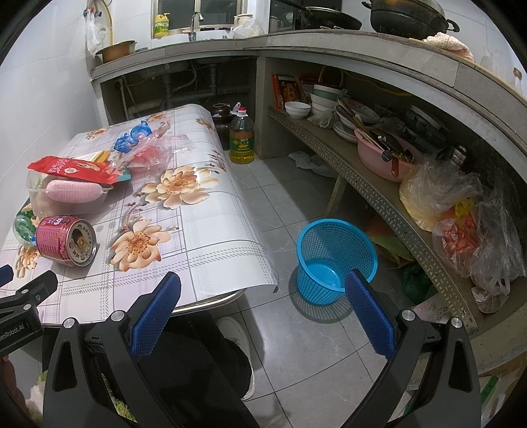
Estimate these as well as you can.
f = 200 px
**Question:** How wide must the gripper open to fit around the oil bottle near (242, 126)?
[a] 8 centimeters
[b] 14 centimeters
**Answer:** b

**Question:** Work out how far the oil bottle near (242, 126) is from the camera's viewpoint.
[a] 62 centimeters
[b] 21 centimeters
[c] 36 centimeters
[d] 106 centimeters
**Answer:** d

